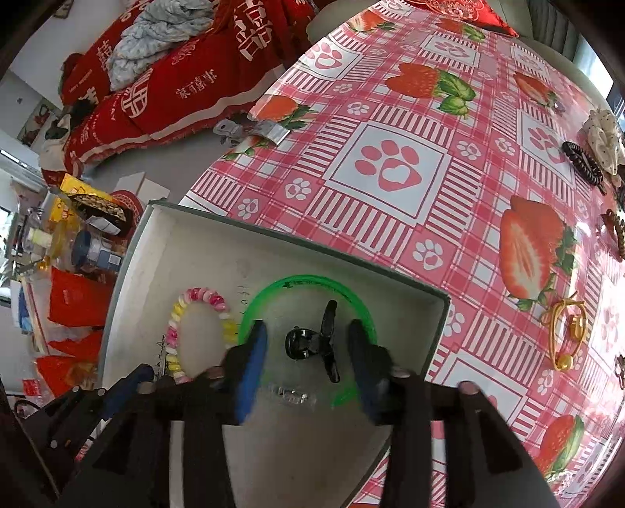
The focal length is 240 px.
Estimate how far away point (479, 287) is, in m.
0.116
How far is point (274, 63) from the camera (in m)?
0.584
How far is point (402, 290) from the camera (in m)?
0.106
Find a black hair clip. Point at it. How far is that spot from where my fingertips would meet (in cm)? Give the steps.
Where the fingertips would meet: pixel (308, 333), depth ≈ 12.9 cm
Black hair clip: pixel (302, 342), depth ≈ 11.8 cm
Forward = object depth − fingertip depth = 11.8 − 12.9 = -1.1 cm
Right of the fingertips ≈ -0.3 cm
Down from the fingertips ≈ 0.2 cm
Distance = √(forward² + right² + down²) = √((-1.1)² + (-0.3)² + 0.2²) = 1.2 cm
